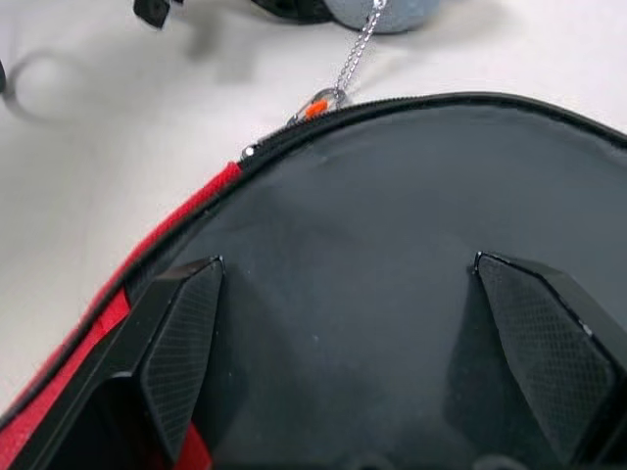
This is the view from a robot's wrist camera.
- From the camera, how far is the surface at (491, 399), in metres? Digits only.
= 0.089
- From the camera, how far is the surface at (410, 369), in metres? Digits only.
= 0.093
- From the camera, how far is the surface at (204, 448), in metres? Digits only.
= 0.082
